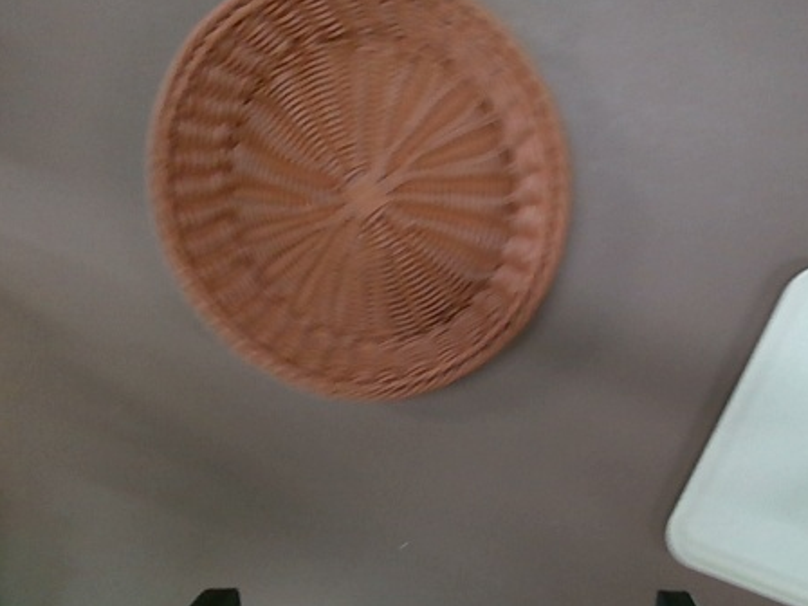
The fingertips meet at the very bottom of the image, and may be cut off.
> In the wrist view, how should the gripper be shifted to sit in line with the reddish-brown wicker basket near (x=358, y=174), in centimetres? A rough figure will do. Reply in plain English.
Shift it 10 cm left and 14 cm up.
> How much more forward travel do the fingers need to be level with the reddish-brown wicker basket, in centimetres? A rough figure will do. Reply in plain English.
Around 38 cm to go.
